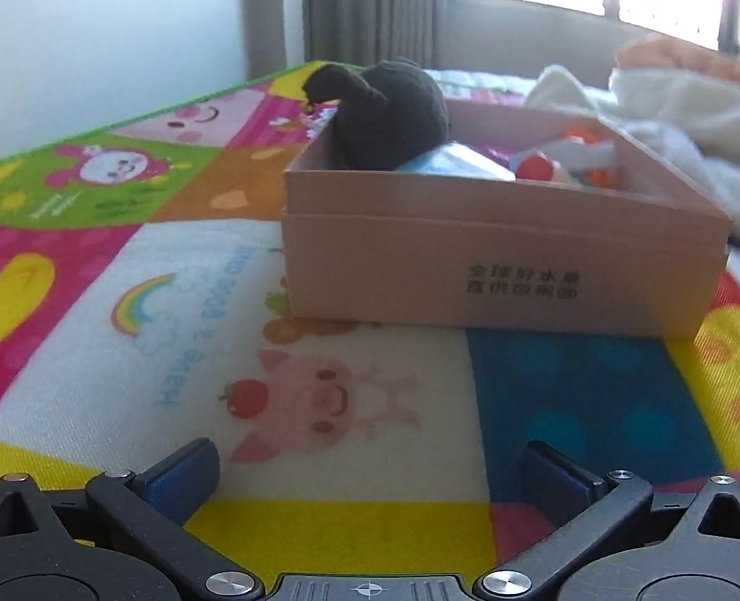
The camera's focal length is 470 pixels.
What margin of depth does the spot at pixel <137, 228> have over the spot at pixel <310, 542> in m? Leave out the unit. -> 0.168
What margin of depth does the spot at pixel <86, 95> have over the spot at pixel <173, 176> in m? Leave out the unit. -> 0.129
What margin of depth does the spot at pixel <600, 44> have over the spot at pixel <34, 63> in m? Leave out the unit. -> 1.235
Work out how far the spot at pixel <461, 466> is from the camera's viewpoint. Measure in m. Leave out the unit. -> 0.142
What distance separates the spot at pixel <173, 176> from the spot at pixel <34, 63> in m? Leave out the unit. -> 0.283
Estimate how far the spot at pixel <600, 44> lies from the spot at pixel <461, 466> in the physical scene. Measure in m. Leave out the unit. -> 2.127
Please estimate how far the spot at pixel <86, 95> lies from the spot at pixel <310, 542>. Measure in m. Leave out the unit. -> 0.638
